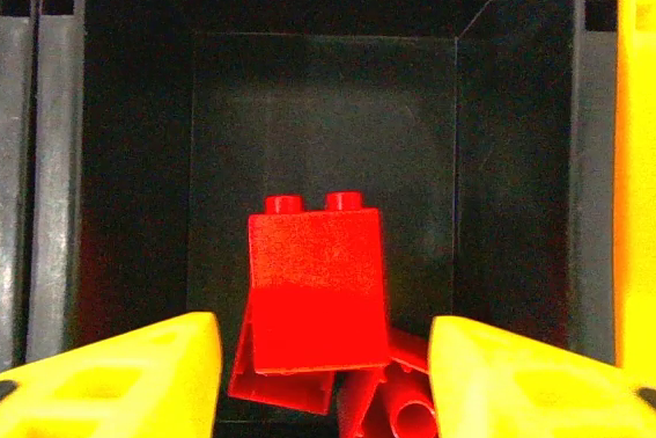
The gripper needs to line up with the yellow bin at column 647, row 213; what side-to-side move does that take in cm? Answer in a sentence.
It comes to 6.5 cm right.
Check the distance from my fingertips to the red brick at column 314, row 287. Give it in cm. Tell me briefly.
Estimated at 1.8 cm.
Along the approach vector, what's the offset from the TCP to the yellow bin at column 647, row 213 in cm? Tell me briefly.
Estimated 1.1 cm.
What up/down adjustment of the end effector, in its own frame, centers it on the yellow bin at column 647, row 213 in cm? Tell me briefly.
Roughly 2.5 cm up.
